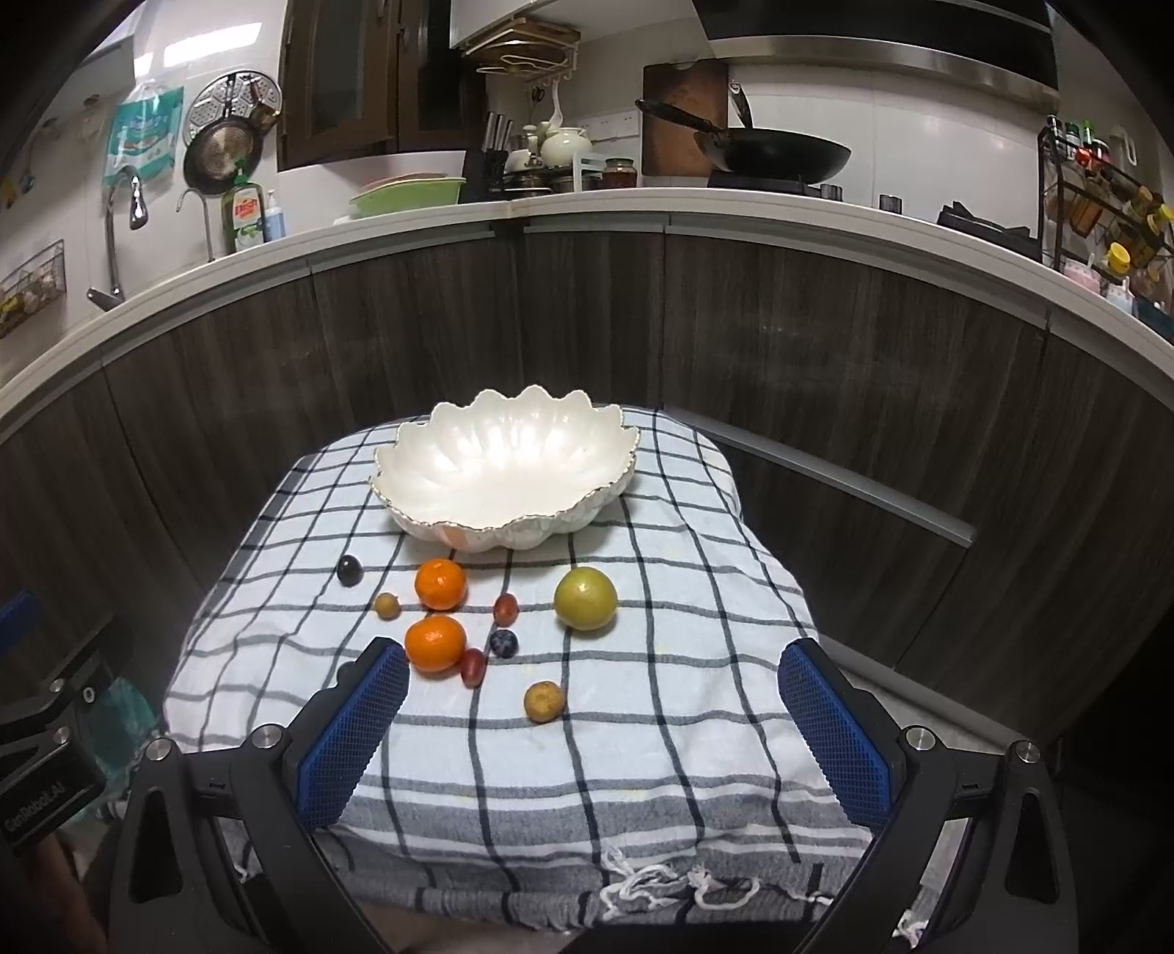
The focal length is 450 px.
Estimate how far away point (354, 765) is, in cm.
7.3
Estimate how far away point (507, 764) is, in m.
0.24
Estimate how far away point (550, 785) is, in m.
0.23
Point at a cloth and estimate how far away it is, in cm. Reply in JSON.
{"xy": [674, 756], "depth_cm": 24.2}
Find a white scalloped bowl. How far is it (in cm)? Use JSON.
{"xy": [495, 472], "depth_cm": 52.6}
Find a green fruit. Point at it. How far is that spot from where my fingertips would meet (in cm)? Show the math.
Where the fingertips would meet: pixel (597, 629), depth ≈ 12.9 cm
Green fruit: pixel (585, 597), depth ≈ 31.7 cm
Ahead = object depth − fingertip depth = 31.7 − 12.9 = 18.8 cm
Right of the fingertips ≈ -0.7 cm
Down from the fingertips ≈ 2.9 cm
Total distance = √(ahead² + right² + down²) = √(18.8² + (-0.7)² + 2.9²) = 19.0 cm
